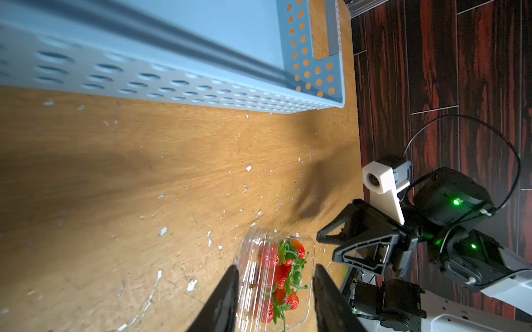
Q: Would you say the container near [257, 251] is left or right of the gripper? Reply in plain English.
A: Pretty sure it's left.
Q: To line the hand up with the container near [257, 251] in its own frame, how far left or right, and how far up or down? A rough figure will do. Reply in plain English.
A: To line the gripper up with the container near [257, 251] in its own frame, it should move 1 cm left and 11 cm down.
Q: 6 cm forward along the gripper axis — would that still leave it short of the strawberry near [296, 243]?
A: yep
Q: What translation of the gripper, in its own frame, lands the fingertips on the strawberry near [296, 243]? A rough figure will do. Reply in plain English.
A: Shift 4 cm right, 13 cm down and 13 cm forward.
